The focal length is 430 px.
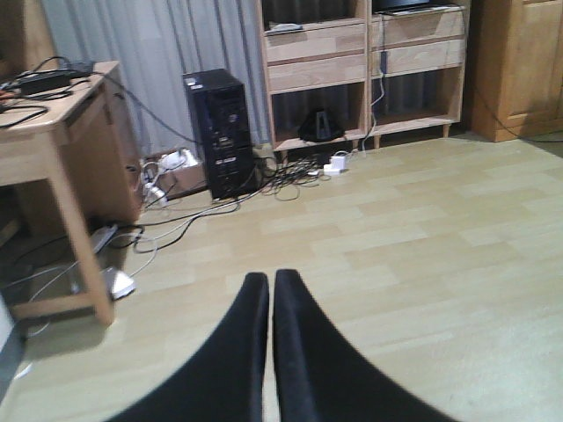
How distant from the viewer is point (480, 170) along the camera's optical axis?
2.32m

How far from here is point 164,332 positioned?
4.839 feet

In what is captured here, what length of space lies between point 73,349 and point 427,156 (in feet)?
6.77

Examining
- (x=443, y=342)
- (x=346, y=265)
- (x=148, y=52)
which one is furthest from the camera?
(x=148, y=52)

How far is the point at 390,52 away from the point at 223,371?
8.576ft

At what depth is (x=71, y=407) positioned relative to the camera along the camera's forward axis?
1241mm

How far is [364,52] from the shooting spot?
2.44m

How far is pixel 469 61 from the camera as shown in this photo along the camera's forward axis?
2725mm

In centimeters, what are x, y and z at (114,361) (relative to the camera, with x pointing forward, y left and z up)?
(138.1, 49.7, -53.7)

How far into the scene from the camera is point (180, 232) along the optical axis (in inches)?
82.06

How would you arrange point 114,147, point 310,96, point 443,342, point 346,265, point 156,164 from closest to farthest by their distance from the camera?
point 443,342, point 346,265, point 114,147, point 156,164, point 310,96

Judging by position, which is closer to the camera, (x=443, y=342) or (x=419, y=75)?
(x=443, y=342)

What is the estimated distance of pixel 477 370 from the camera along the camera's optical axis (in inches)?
47.12

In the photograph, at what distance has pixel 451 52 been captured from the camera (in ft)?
8.27

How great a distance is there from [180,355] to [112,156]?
1.10m

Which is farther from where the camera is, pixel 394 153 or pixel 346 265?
pixel 394 153

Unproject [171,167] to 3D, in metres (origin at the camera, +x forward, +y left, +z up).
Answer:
(2.429, 0.561, 0.137)

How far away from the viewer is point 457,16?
2.44 metres

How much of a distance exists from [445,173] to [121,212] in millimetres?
1701

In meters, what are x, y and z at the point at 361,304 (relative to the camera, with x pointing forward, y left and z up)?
(1.487, -0.302, -0.385)

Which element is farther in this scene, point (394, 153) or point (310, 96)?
point (310, 96)

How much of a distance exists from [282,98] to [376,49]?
0.68 metres

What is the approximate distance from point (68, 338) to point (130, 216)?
2.651ft
